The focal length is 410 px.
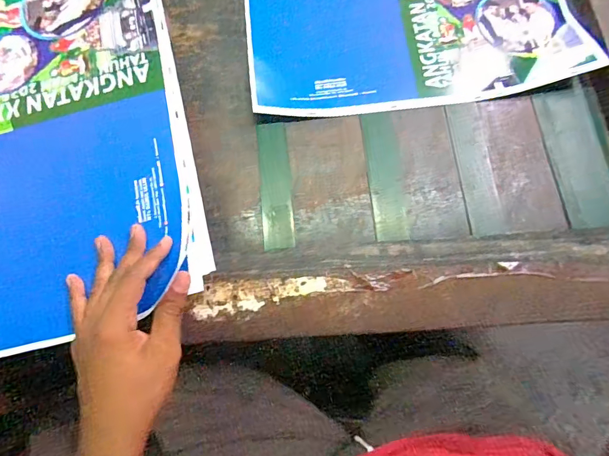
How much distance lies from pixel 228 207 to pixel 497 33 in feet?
1.487

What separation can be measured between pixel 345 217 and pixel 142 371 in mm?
307

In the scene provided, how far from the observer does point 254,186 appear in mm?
536

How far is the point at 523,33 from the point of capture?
57.9 centimetres

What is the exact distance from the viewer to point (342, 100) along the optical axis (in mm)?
553

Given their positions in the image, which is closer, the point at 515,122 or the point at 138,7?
the point at 138,7

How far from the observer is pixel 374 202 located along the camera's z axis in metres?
0.530

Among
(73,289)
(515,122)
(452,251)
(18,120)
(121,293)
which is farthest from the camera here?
(515,122)

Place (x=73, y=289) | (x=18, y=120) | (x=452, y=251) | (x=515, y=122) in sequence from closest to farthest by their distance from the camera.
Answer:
(x=73, y=289) < (x=18, y=120) < (x=452, y=251) < (x=515, y=122)

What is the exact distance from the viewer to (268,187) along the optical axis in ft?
1.751

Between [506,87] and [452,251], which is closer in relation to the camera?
[452,251]

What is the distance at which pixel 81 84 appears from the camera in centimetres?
39.9

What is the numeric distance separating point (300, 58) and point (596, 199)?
416 mm

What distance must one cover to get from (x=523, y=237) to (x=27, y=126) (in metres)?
0.573

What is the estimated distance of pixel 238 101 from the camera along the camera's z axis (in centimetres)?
55.3

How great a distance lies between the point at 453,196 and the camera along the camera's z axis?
1.742 feet

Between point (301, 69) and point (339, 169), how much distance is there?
0.165 meters

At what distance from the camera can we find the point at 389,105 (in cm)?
55.6

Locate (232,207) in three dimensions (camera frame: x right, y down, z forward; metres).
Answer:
(-0.099, -0.029, 0.536)

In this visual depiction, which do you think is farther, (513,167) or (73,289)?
(513,167)

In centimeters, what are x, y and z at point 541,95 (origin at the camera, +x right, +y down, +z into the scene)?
(31.0, -17.9, 55.5)

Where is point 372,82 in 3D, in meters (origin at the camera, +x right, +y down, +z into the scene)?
(0.093, -0.206, 0.563)

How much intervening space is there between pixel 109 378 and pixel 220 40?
0.482m
